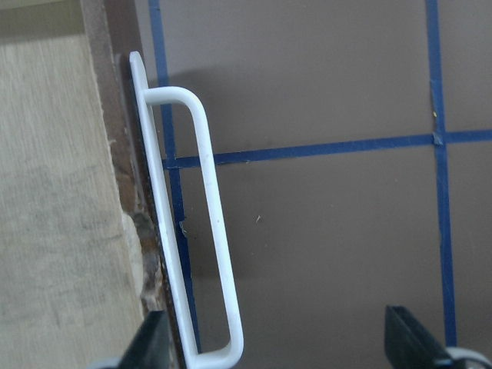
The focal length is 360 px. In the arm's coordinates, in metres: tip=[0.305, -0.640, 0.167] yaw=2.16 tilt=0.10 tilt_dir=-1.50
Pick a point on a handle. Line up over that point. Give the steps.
Handle: at (224, 357)
Going straight down, the gripper lands at: (277, 239)
Gap right in the image ≈ -0.029 m
Gap up in the image ≈ -0.042 m
Image right, in the arm's axes = (cos(yaw), sin(yaw)) = (cos(2.16), sin(2.16)) = (-0.556, 0.831)
Image up, in the arm's axes = (-sin(yaw), cos(yaw)) = (-0.831, -0.556)
Move = gap right * image right + gap up * image up = -0.029 * (-0.556, 0.831) + (-0.042) * (-0.831, -0.556) = (0.051, -0.001) m
New position = tip + move = (0.305, -0.640) + (0.051, -0.001) = (0.356, -0.641) m
Length of the move = sqrt(0.051^2 + (-0.001)^2) = 0.051 m
Lined up to begin with (within 0.02 m)? 0.051 >= 0.02, so no
